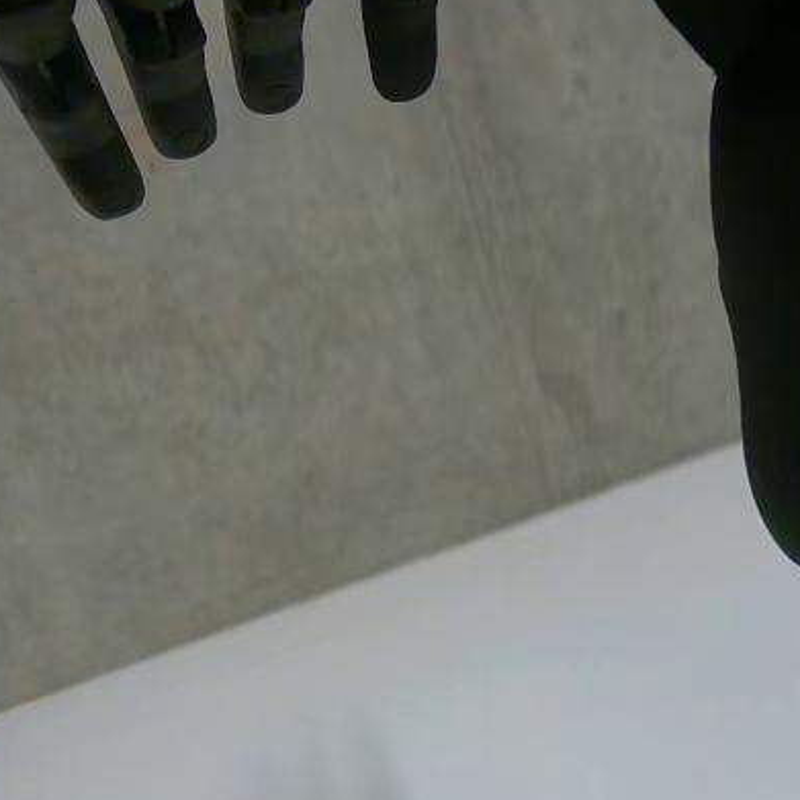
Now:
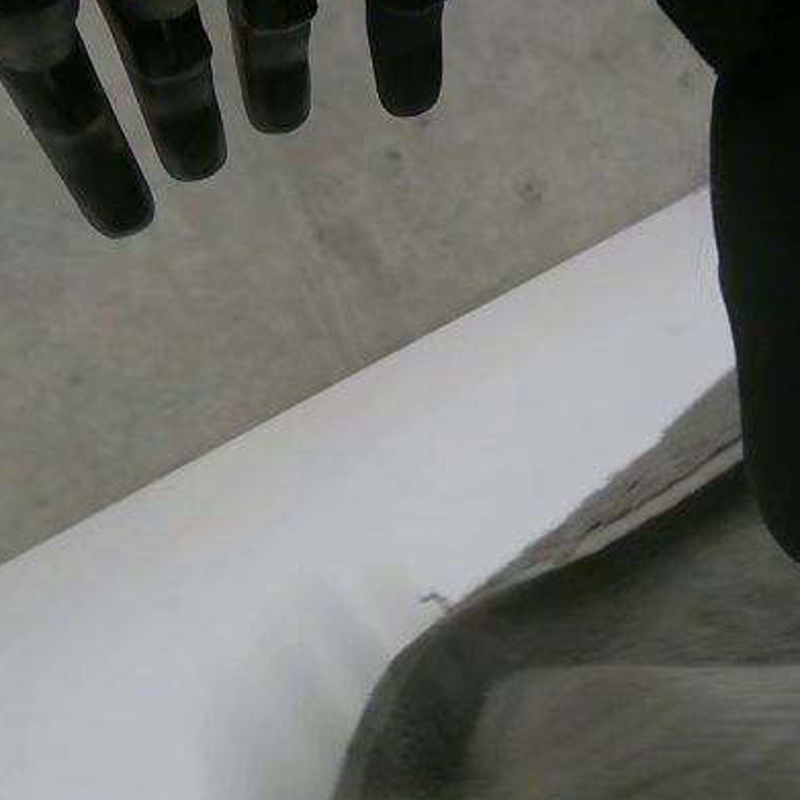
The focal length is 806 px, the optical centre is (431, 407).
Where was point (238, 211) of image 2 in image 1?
[474, 351]
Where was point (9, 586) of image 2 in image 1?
[225, 658]
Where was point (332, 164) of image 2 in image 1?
[565, 317]
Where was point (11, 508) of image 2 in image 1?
[233, 584]
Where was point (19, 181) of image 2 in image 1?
[297, 306]
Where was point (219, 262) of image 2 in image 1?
[450, 394]
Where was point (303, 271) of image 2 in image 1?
[522, 410]
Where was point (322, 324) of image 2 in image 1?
[530, 460]
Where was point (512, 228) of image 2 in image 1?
[723, 392]
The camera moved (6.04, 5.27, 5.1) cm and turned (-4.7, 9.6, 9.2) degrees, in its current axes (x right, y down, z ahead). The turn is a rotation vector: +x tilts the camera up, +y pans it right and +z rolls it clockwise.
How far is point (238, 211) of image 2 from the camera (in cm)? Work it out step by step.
Same point in image 1: (474, 351)
Lens distortion: small
Corrected for the turn = (474, 351) rotated by (4.7, -9.6, -9.2) degrees = (324, 288)
Shift in x = 324 − 238 = 86 px
Pixels from centre = 324 − 431 = -107 px
Depth = (focal length × move right − pixels from centre × move ahead) / shift = (806 × 6.04 − (-107) × 5.1) / 86 = (4868.24 − (-545.7)) / 86 = 5413.94 / 86 = 63.0 cm
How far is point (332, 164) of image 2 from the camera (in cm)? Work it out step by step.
Same point in image 1: (565, 317)
Lens distortion: small
Corrected for the turn = (565, 317) rotated by (4.7, -9.6, -9.2) degrees = (409, 241)
Shift in x = 409 − 332 = 77 px
Pixels from centre = 409 − 431 = -22 px
Depth = (focal length × move right − pixels from centre × move ahead) / shift = (806 × 6.04 − (-22) × 5.1) / 77 = (4868.24 − (-112.2)) / 77 = 4980.44 / 77 = 64.7 cm
